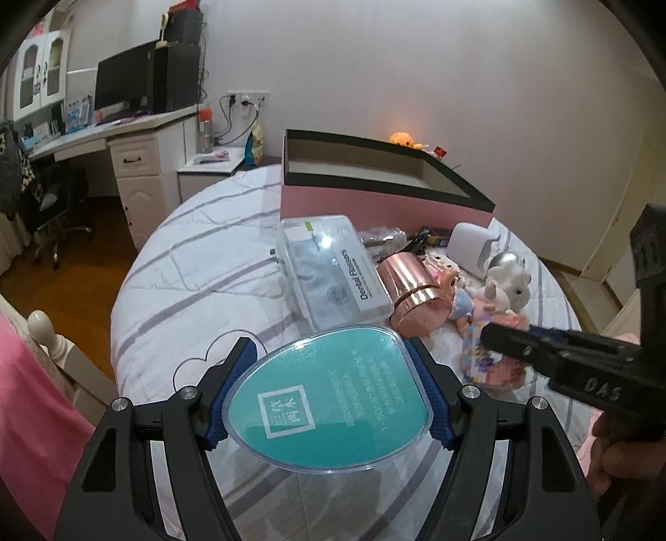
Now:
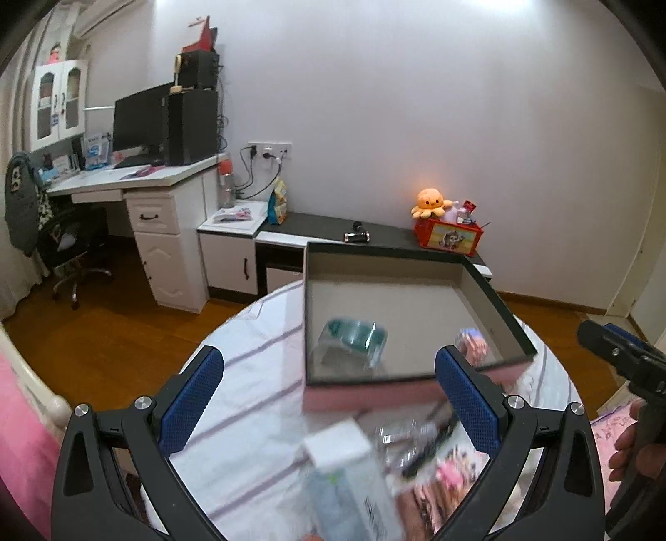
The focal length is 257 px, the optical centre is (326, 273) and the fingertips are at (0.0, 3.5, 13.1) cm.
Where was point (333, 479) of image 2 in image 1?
[309, 227]
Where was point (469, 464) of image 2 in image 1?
[445, 265]
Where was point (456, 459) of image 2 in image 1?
[432, 260]
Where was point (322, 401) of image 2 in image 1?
[297, 204]
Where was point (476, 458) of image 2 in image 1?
[451, 263]
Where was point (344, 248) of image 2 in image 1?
[319, 136]
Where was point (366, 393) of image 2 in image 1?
[337, 195]
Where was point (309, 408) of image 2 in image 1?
[285, 215]
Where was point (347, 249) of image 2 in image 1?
[321, 136]
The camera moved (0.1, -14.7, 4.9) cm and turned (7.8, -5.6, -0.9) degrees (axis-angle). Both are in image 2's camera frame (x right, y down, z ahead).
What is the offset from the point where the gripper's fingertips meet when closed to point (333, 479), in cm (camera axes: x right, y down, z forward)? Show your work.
Same point in image 1: (309, 227)
Lens distortion: too large to triangulate
Depth by eye ≈ 13.3 cm
Right of the camera ≈ 0.5 cm
Down from the camera ≈ 13.9 cm
From the fingertips = (right, down, depth) - fingertips = (0.5, 13.9, 13.3) - (0.0, 3.5, 13.1) = (0.5, 10.4, 0.2) cm
Between the fingers? no
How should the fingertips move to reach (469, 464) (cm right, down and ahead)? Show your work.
Same point in image 1: (445, 265)
Lens distortion: too large to triangulate
Depth by eye ≈ 15.5 cm
Right of the camera ≈ 12.9 cm
Down from the camera ≈ 17.2 cm
From the fingertips = (right, down, depth) - fingertips = (12.9, 17.2, 15.5) - (0.0, 3.5, 13.1) = (12.9, 13.7, 2.4) cm
Between the fingers? no
